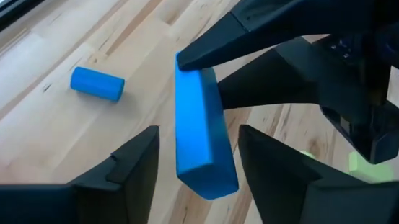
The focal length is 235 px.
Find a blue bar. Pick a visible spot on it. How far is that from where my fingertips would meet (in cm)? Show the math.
Where the fingertips would meet: at (202, 137), depth ≈ 11.0 cm
Blue bar: at (199, 132), depth ≈ 8.6 cm
Ahead = object depth - fingertip depth = 8.6 - 11.0 = -2.4 cm
Right of the fingertips ≈ -0.3 cm
Down from the fingertips ≈ -0.6 cm
Distance = √(ahead² + right² + down²) = √((-2.4)² + (-0.3)² + (-0.6)²) = 2.5 cm
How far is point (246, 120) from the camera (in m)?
0.346
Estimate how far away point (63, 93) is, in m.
0.305
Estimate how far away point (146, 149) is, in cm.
7.8
